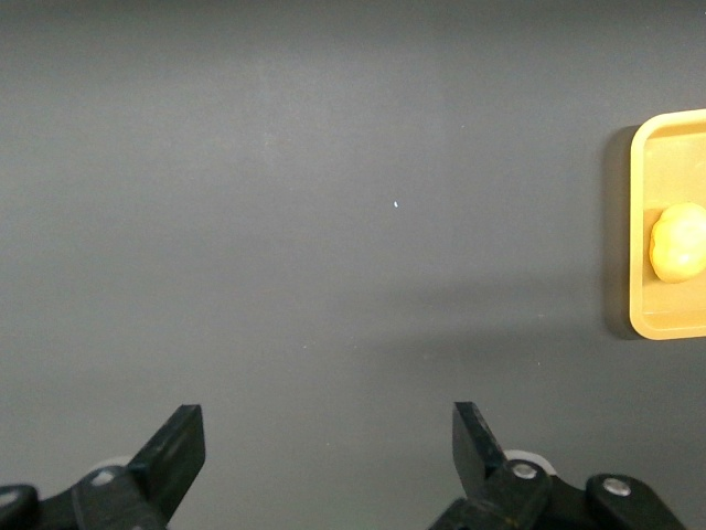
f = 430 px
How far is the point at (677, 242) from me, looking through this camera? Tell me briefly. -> About 47.3 cm from the camera.
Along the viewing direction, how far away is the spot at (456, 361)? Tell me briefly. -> Depth: 55.7 cm.
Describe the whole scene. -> A mostly bare, dull grey surface fills the view, with a few tiny specks on it. At the right edge, partly cut off, is a yellow tray with a rounded, lumpy yellow object in it. Two black gripper fingers reach in from the bottom of the photo.
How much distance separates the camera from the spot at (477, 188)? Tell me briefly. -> Somewhere near 51.6 cm.
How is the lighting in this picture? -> Somewhat dim, with soft shadows.
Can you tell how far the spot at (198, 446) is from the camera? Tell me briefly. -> About 14.7 cm.
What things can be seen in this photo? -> A yellow tray, a lumpy yellow object inside it, a grey surface and two black gripper fingers.
